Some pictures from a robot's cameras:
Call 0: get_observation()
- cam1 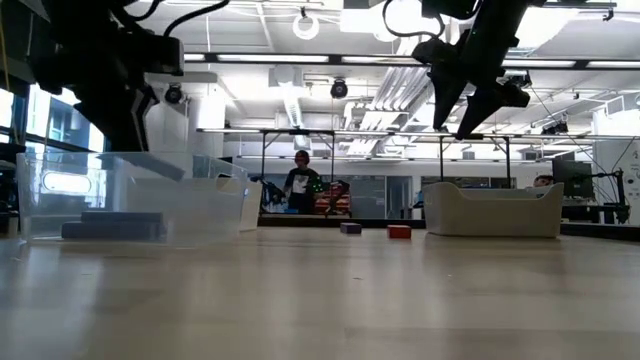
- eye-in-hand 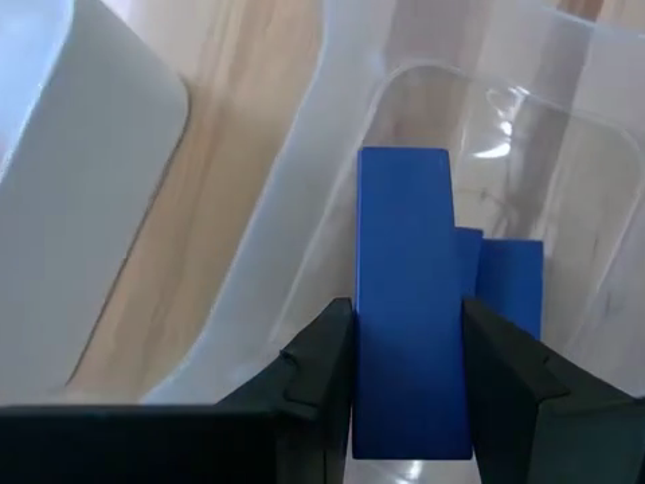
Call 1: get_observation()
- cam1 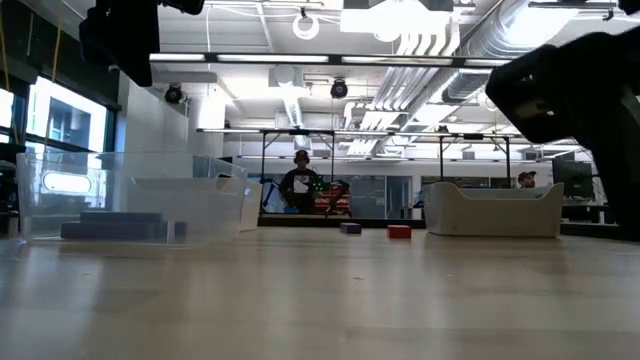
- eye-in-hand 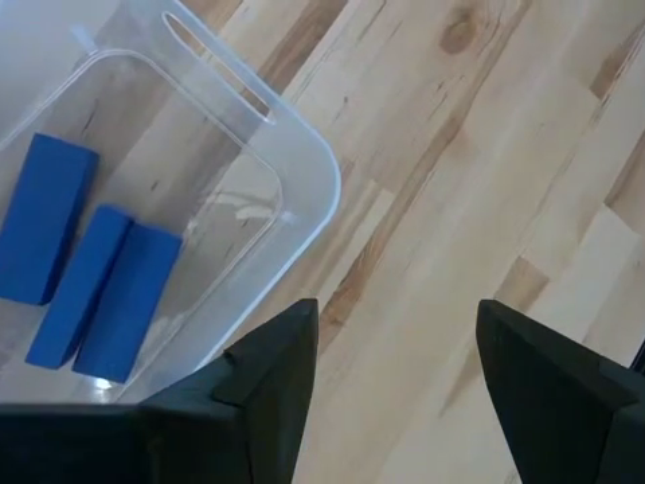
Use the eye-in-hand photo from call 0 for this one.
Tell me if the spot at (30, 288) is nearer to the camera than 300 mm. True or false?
True
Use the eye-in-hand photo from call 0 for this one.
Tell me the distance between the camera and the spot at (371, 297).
97 mm
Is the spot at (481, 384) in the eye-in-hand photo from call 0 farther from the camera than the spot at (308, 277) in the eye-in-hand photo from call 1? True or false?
False
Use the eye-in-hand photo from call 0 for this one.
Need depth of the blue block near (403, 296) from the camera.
97 mm
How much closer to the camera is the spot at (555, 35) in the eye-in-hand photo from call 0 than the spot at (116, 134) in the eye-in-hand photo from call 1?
52 mm
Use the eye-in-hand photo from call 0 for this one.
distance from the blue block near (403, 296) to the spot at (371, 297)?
7 mm
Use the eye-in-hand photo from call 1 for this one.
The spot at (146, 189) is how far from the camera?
236 mm
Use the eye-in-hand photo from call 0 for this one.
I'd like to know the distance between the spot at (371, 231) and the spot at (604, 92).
142 mm
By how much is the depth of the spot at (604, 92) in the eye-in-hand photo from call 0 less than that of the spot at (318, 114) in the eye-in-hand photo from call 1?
79 mm
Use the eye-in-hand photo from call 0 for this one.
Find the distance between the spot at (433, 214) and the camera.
104 mm
